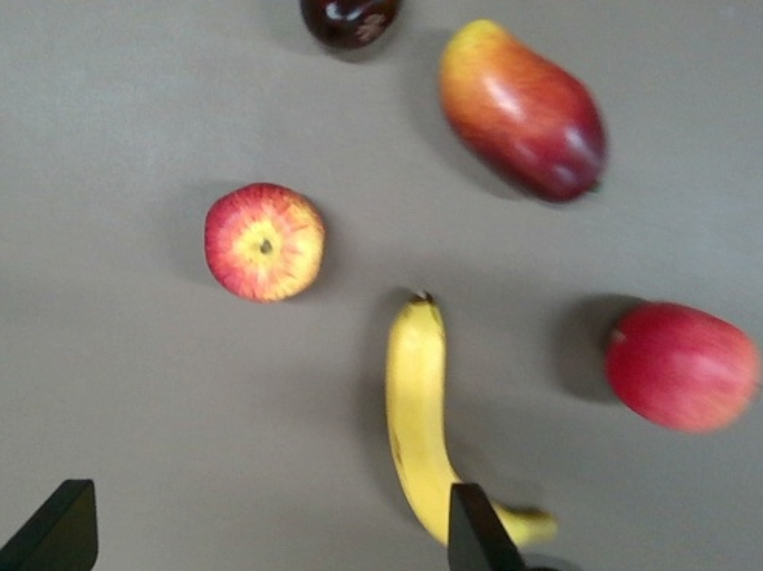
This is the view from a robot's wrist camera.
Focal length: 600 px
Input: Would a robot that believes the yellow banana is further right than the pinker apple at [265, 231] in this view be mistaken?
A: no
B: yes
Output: A
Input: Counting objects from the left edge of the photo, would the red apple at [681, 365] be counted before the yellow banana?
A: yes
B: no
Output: B
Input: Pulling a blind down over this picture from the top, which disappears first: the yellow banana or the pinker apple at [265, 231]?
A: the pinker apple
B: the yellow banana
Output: A
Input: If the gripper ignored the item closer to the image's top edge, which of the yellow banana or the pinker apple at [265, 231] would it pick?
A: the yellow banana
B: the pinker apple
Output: A
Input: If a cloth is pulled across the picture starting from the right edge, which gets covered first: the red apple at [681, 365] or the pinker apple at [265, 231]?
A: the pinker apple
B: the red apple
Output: B
